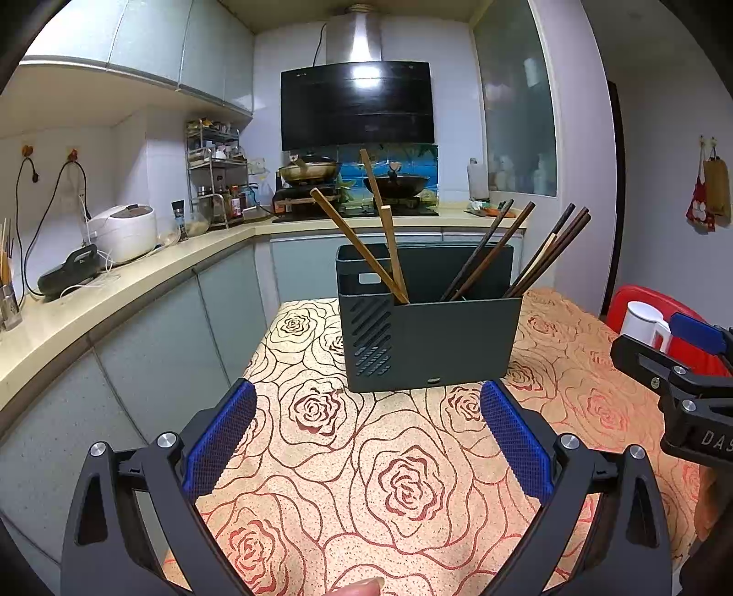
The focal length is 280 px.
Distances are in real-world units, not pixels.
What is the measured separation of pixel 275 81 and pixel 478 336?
6.060 ft

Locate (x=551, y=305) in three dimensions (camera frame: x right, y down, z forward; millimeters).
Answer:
(404, 1, 521)

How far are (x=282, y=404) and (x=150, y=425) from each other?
47.2 centimetres

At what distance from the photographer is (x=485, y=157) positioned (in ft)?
4.652

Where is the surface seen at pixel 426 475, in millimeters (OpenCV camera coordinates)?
(55, 153, 216)

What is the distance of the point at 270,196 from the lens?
1539 mm

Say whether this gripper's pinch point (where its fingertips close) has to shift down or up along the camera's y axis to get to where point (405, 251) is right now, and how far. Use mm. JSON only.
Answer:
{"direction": "up", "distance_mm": 94}

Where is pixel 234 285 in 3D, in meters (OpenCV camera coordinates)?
(-0.495, -0.071, 0.983)

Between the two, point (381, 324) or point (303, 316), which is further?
point (303, 316)

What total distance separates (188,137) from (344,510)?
61.20 inches

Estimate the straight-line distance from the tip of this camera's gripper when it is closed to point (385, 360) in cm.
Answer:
18.5

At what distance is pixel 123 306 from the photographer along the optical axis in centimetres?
42.9

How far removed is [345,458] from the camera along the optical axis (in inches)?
9.45

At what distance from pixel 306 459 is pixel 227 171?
5.190 ft

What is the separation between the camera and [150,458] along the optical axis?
52 mm

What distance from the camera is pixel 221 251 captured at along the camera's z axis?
2.908ft

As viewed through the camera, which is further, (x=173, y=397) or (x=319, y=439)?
(x=173, y=397)

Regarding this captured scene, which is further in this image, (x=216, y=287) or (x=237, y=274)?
(x=237, y=274)

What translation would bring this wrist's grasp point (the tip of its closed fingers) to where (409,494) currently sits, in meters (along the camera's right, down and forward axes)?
(0.037, 0.127, 0.069)

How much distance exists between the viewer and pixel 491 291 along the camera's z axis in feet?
1.079

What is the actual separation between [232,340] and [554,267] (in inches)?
48.00

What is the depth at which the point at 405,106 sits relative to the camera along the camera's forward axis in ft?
4.085

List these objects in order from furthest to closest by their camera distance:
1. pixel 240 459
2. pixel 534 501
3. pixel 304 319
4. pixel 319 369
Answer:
pixel 304 319 > pixel 319 369 > pixel 240 459 > pixel 534 501

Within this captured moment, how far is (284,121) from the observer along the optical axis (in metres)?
1.285

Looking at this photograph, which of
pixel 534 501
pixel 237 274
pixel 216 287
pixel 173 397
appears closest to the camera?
pixel 534 501

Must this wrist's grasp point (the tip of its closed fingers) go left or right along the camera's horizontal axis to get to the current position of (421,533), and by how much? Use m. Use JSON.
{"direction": "right", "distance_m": 0.043}

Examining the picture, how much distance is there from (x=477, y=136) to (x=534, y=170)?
63.6 cm
